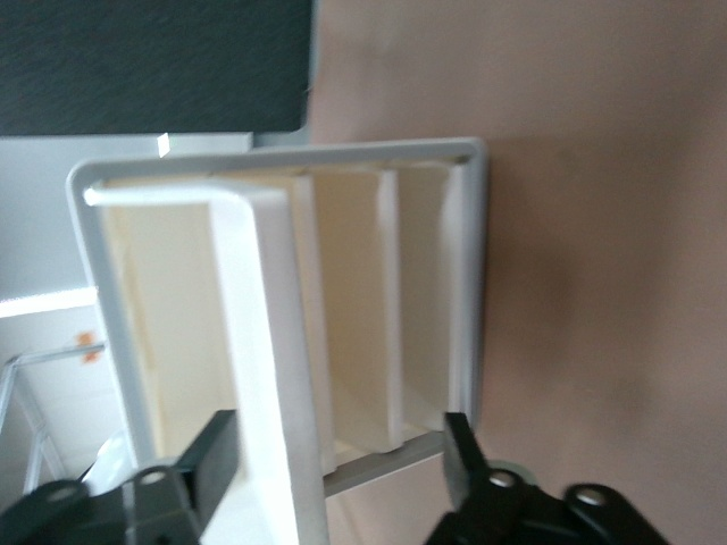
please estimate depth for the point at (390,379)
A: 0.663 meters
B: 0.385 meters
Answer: B
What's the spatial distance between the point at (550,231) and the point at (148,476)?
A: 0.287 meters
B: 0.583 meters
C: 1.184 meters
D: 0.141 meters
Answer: A
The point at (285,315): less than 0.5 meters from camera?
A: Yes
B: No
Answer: A
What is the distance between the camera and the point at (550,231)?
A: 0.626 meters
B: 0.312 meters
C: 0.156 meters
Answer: B
